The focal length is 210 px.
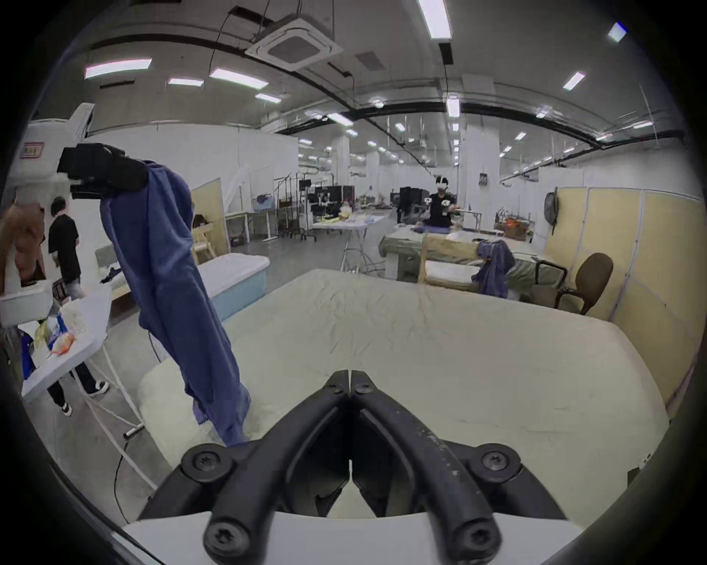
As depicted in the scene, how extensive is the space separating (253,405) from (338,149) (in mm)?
7774

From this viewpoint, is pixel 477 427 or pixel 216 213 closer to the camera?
pixel 477 427

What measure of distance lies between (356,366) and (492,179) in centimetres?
646.5

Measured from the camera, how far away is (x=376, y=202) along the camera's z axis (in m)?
6.914

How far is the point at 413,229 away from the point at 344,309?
2.028m

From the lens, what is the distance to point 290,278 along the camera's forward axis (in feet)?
8.146

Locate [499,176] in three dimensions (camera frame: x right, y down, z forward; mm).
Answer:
(4096, -3030, 4455)

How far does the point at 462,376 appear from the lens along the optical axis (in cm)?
50.2

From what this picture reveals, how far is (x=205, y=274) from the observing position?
812 millimetres

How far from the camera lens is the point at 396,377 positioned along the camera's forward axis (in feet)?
1.722

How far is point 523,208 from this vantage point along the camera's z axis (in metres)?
4.826

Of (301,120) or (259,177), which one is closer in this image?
(259,177)

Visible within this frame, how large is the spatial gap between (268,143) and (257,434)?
6.666m

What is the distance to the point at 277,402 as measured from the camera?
44.6 cm

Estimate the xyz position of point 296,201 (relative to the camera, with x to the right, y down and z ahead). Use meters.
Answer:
(-1.551, -2.206, 5.242)

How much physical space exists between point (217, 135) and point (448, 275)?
5.665m

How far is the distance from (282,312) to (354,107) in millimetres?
6931

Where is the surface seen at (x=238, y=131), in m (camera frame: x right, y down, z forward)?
(-2.989, -3.927, 3.894)

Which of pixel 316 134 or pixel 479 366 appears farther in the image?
pixel 316 134

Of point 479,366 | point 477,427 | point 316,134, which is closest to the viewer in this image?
point 477,427

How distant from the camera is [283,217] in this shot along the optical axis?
210.62 inches

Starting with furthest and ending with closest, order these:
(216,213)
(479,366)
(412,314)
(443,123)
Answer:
(443,123) > (216,213) > (412,314) > (479,366)

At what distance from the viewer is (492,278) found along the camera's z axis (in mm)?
1014
